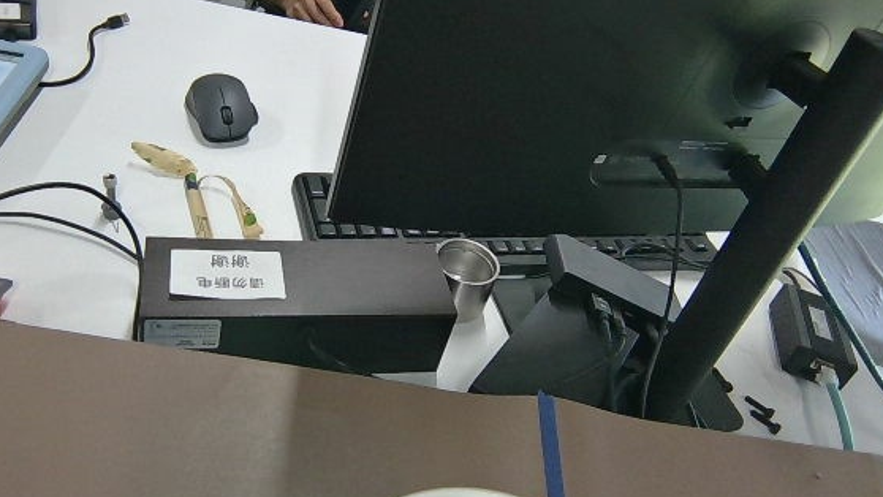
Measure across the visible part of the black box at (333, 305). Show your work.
Actual size ≈ 22.4 cm
Endpoints: (140, 304), (453, 306)
Size in the image = √((453 - 140)² + (306 - 304)²) = 313 px
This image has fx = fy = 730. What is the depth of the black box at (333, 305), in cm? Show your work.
Distance = focal length · actual size / size in the image = 730 · 22.4 / 313 = 52.2 cm
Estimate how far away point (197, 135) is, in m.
0.766
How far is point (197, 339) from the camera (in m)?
0.510
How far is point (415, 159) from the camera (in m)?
0.467
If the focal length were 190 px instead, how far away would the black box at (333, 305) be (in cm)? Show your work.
Distance = focal length · actual size / size in the image = 190 · 22.4 / 313 = 13.6 cm
